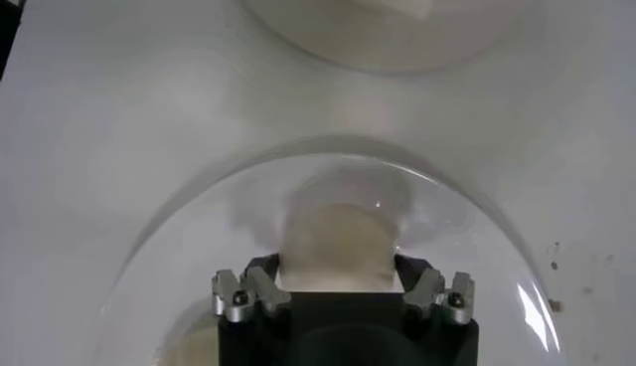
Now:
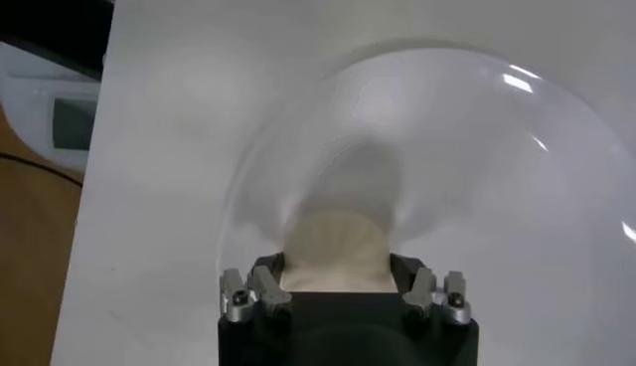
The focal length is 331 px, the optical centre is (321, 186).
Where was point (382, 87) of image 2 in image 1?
[286, 187]
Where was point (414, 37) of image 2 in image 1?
[330, 130]
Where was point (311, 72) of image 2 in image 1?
[218, 161]
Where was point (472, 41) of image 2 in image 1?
[389, 137]
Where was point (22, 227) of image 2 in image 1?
out of view
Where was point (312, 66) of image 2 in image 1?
[219, 155]
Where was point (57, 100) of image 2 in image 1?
out of view
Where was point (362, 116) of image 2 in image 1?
[264, 217]
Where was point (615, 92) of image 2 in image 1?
[526, 199]
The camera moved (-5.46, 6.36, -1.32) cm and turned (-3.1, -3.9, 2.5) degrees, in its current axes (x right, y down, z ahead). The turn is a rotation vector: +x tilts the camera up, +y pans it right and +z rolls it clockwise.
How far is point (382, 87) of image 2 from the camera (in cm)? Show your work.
Match in image 1: (286, 187)
Lens distortion: small
Without the rotation = (286, 187) rotated by (3.1, 3.9, -2.5) degrees = (308, 170)
Disparity in y = 170 - 87 = 83 px
Pixels from centre = 170 - 186 = -16 px
Depth = (focal length * move down - pixels from centre * move ahead) / disparity = (331 * 6.36 - (-16) * (-1.32)) / 83 = (2105.16 - 21.12) / 83 = 2084.04 / 83 = 25.1 cm
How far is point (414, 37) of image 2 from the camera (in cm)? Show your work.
Match in image 1: (330, 130)
Lens distortion: small
Without the rotation = (330, 130) rotated by (3.1, 3.9, -2.5) degrees = (350, 110)
Disparity in y = 110 - 37 = 73 px
Pixels from centre = 110 - 186 = -76 px
Depth = (focal length * move down - pixels from centre * move ahead) / disparity = (331 * 6.36 - (-76) * (-1.32)) / 73 = (2105.16 - 100.32) / 73 = 2004.84 / 73 = 27.5 cm
